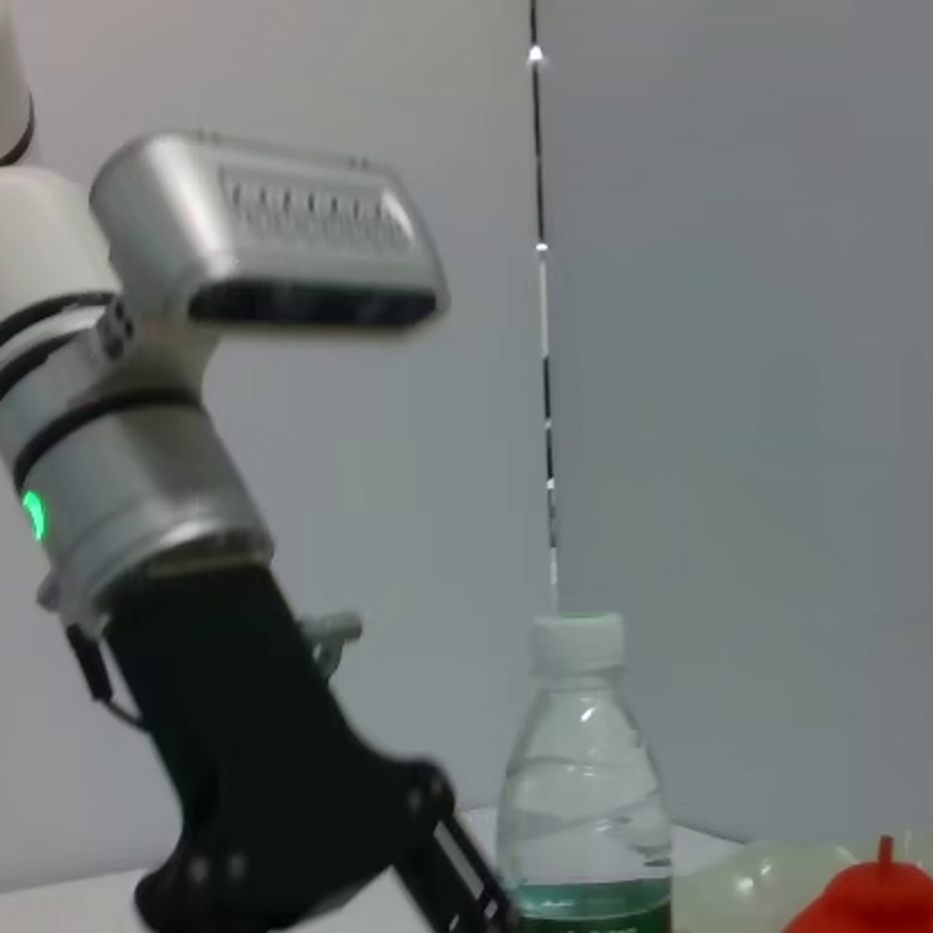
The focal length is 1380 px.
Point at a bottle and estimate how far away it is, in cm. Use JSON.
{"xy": [585, 842], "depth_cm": 44.6}
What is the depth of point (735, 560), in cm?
83.6
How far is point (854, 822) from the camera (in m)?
0.77
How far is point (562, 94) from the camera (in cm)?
94.4
